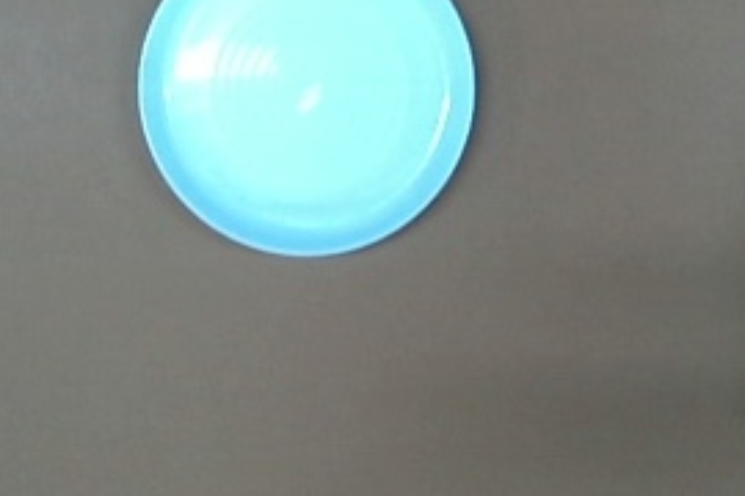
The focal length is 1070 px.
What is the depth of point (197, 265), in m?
0.609
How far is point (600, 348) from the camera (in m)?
0.621
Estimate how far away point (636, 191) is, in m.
0.619
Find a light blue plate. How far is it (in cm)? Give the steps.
Position in the image: (310, 84)
Opposite edges: (139, 88), (473, 88)
Span in the image = 473 - 139 = 334 px
Real span ≈ 18.4 cm
Distance = focal length × real span / span in the image = 1070 × 18.4 / 334 = 58.9 cm
